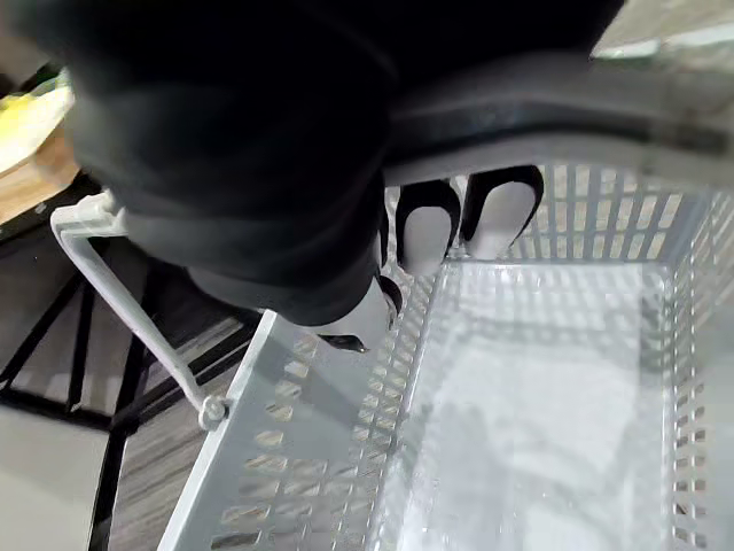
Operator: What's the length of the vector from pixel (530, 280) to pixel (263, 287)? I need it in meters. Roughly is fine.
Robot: 0.31 m
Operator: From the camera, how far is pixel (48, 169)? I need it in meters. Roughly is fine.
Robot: 0.54 m
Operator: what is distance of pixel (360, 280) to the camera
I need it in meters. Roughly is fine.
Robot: 0.08 m
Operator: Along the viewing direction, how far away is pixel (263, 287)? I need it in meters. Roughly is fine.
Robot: 0.07 m
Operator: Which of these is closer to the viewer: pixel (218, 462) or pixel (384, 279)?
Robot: pixel (384, 279)
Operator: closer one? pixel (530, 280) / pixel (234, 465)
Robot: pixel (234, 465)
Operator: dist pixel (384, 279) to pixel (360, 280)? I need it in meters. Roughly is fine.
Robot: 0.03 m
